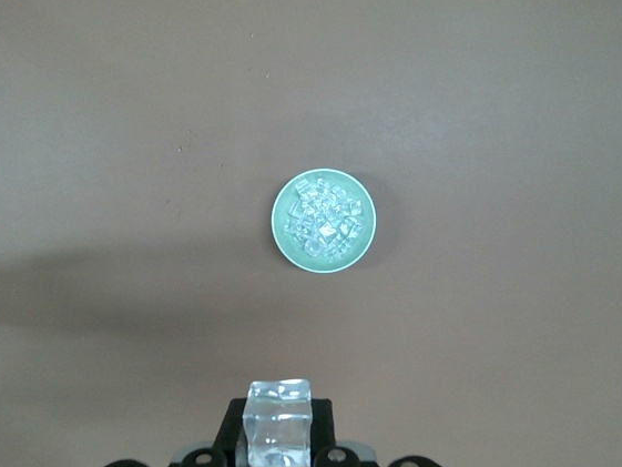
Prompt: Width of the bowl near (319, 264) greater than 60 mm?
Response: Yep.

Prompt: How far away from the viewer does the ice near (277, 416) sit? Tell me briefly.
Response: About 139 mm.

